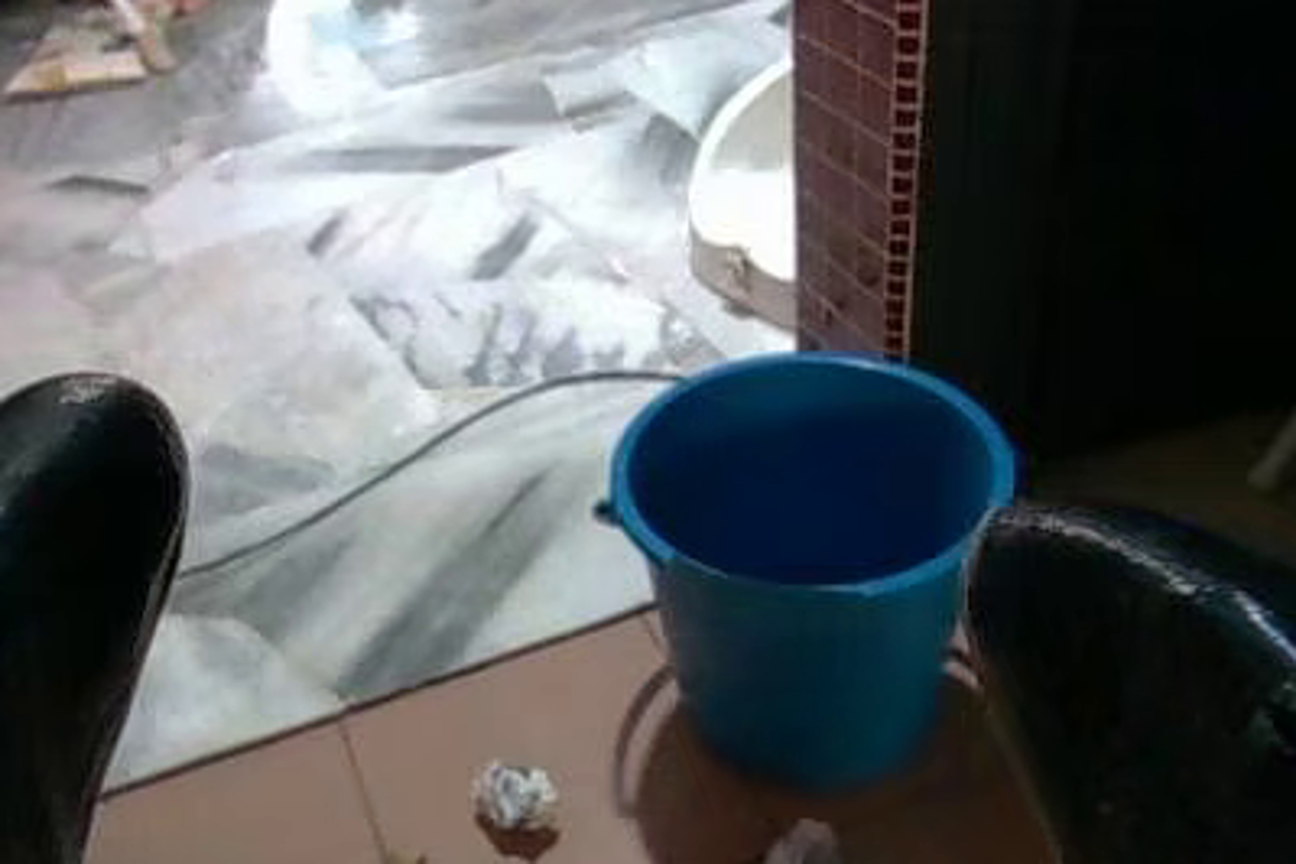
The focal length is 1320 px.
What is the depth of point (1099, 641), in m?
0.09
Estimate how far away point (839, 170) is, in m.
1.14
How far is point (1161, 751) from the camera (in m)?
0.08
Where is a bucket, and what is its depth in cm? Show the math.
Location: (862, 446)
Endpoints: (718, 750), (853, 357)
Apparent size = sqrt((853 - 718)^2 + (750 - 357)^2) = 416 px
Physical size: about 32.3 cm
Depth = focal length * physical size / apparent size = 1320 * 32.3 / 416 = 102.5 cm
